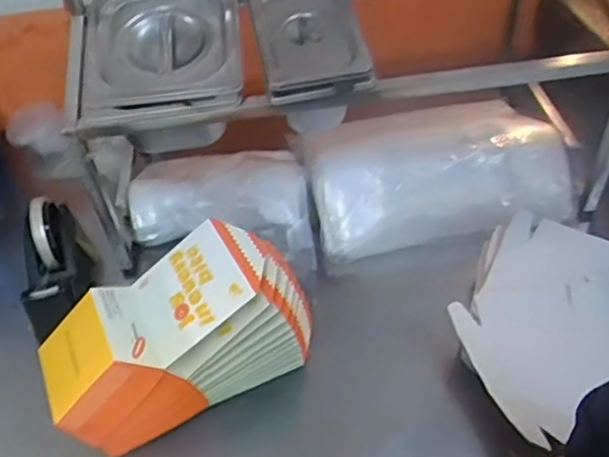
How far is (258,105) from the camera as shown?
596mm

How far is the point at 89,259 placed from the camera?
75.6 centimetres

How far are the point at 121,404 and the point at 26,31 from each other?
1.947 feet

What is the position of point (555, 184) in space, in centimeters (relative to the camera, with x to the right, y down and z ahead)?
(29.5, -5.2, 73.1)

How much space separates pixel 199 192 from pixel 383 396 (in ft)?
1.026

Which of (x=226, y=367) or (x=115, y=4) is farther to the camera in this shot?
(x=115, y=4)

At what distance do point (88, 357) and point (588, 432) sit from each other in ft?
1.321

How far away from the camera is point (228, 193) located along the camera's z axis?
0.739 metres

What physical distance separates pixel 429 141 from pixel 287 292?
286 mm

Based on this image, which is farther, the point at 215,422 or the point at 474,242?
the point at 474,242

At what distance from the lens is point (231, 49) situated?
24.52 inches

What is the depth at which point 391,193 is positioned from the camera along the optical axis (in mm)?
736

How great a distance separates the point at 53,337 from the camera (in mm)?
571

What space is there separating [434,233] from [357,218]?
0.096m

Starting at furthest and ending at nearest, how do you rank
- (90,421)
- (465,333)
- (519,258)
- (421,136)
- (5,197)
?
1. (5,197)
2. (421,136)
3. (519,258)
4. (465,333)
5. (90,421)

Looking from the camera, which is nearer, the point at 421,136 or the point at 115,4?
the point at 115,4

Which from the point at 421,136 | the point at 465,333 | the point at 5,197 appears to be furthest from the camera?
the point at 5,197

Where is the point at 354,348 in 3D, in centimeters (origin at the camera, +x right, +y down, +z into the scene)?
(5.6, 13.5, 69.4)

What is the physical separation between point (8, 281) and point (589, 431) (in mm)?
791

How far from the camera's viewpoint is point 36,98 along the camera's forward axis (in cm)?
92.8

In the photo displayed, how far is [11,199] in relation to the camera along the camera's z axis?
0.911 meters

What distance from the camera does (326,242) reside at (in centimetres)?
75.1

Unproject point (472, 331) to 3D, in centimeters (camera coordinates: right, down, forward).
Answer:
(16.5, 10.2, 61.4)
